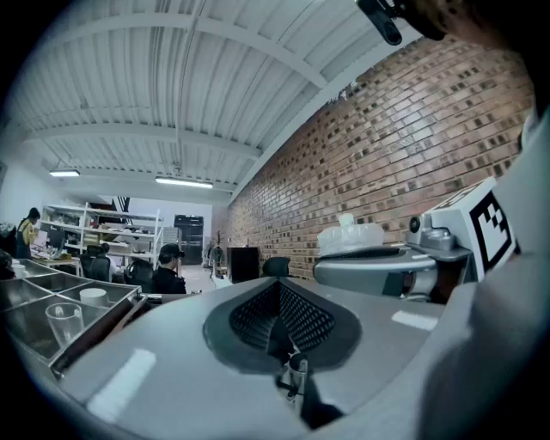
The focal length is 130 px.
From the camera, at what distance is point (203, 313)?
51 millimetres

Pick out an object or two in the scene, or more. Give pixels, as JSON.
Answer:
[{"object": "small metal fitting", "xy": [296, 375]}]

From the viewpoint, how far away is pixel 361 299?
6.1 cm

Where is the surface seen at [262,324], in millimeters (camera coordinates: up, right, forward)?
(-81, -11, 76)

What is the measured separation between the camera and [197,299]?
0.201ft

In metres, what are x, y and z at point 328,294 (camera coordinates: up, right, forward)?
(-0.052, 0.032, 0.071)

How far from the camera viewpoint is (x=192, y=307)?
2.11 inches

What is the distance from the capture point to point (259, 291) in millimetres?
79

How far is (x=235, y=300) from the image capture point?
0.215 ft

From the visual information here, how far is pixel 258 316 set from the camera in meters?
0.07

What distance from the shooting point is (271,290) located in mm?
89
